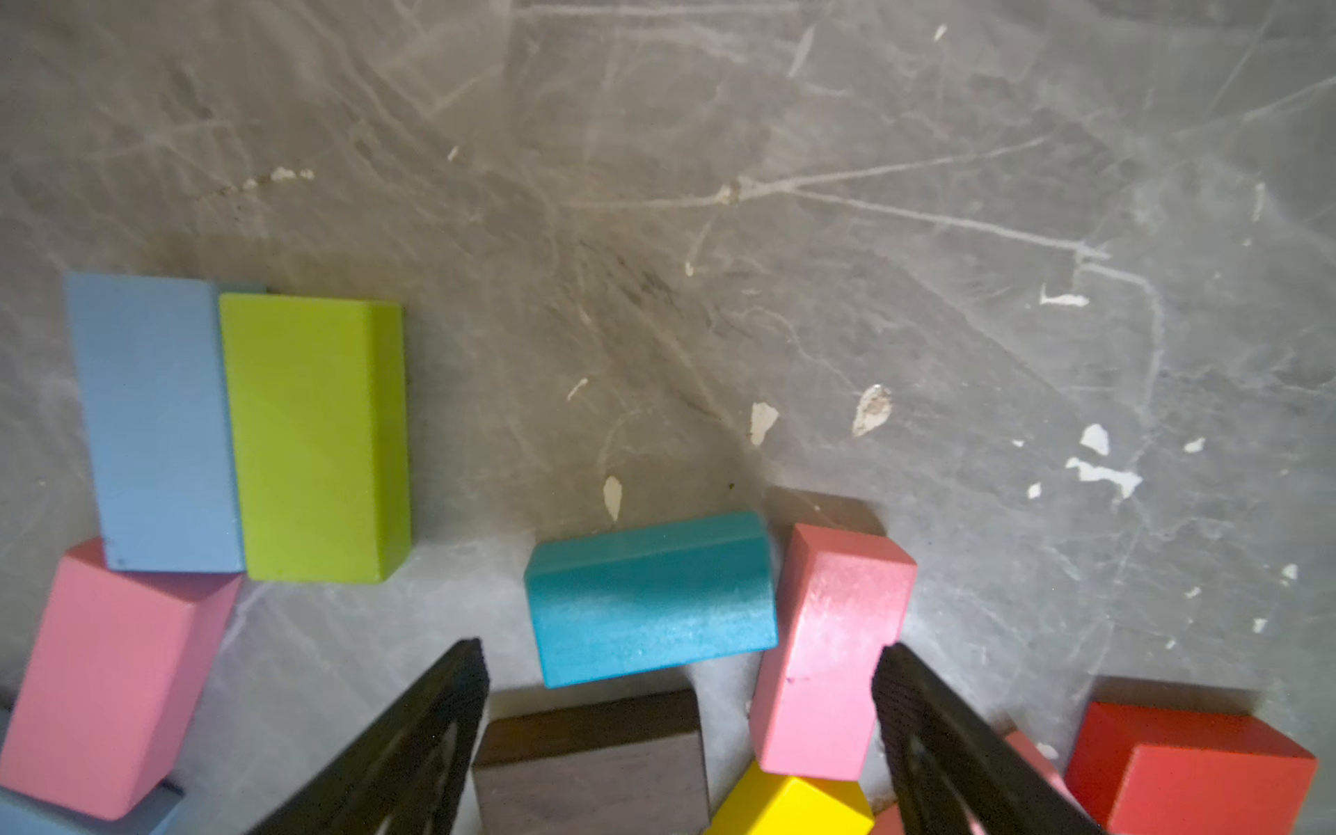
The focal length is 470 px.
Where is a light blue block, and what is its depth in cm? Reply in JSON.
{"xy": [647, 598], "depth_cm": 11.4}
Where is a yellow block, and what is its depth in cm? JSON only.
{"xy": [772, 804], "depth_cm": 12.7}
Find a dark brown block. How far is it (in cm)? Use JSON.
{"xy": [595, 769], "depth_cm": 12.2}
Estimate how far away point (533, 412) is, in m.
0.119
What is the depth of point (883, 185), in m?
0.116
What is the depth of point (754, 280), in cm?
11.7
